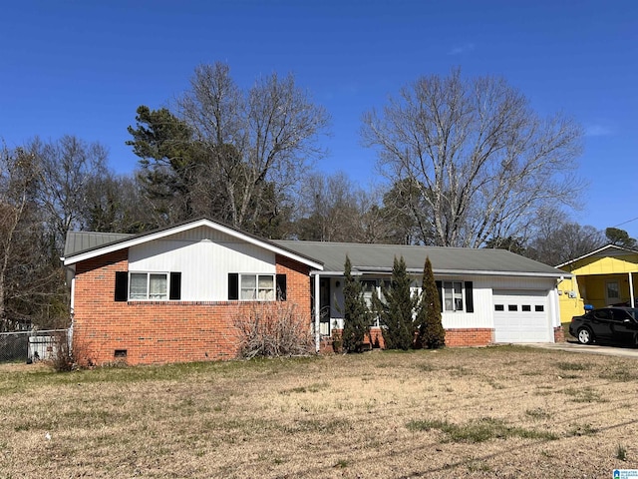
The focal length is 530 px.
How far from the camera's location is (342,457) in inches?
214

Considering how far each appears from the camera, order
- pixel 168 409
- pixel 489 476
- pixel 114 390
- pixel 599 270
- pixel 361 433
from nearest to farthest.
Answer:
pixel 489 476, pixel 361 433, pixel 168 409, pixel 114 390, pixel 599 270

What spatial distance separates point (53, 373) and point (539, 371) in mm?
11308

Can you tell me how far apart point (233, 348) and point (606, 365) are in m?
9.74

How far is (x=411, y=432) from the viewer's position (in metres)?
6.39

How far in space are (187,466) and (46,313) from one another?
58.1 ft

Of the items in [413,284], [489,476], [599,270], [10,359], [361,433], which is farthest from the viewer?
[599,270]

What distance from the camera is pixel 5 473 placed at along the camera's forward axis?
16.4 feet

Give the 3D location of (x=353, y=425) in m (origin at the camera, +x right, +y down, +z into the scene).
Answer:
(0.45, 2.41, 6.82)

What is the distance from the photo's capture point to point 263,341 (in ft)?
48.9

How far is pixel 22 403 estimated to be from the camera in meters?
8.62

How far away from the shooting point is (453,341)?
19.0 metres

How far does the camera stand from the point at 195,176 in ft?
106

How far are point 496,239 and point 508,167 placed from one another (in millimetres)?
5147

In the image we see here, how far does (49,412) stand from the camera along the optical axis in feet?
25.8

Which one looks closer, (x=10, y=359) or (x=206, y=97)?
(x=10, y=359)

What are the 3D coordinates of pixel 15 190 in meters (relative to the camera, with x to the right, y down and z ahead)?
(-13.44, -2.19, 23.33)

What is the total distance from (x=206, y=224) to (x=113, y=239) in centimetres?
328

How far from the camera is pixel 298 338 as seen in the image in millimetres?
15258

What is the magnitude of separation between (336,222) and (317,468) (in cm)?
3345

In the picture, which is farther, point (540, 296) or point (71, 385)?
point (540, 296)

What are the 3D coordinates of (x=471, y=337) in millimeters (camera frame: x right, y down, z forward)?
(5546, 3582, 19219)

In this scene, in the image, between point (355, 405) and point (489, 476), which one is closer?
point (489, 476)
